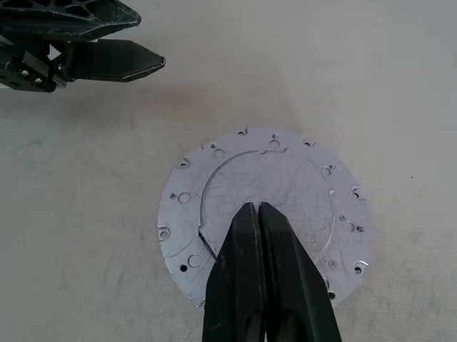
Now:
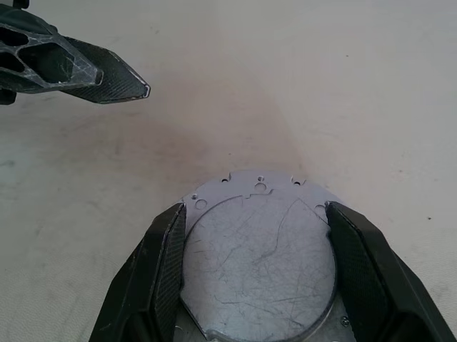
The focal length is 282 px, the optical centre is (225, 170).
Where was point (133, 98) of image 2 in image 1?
moved
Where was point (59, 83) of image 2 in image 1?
moved
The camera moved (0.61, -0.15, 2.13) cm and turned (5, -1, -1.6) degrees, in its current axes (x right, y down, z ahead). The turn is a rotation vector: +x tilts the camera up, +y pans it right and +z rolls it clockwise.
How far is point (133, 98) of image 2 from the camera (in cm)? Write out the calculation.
Same point in image 1: it moved, so can't triangulate
Depth by eye ≈ 10.7 cm
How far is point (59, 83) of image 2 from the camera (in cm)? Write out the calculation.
Same point in image 1: it moved, so can't triangulate
Depth by eye ≈ 9.6 cm
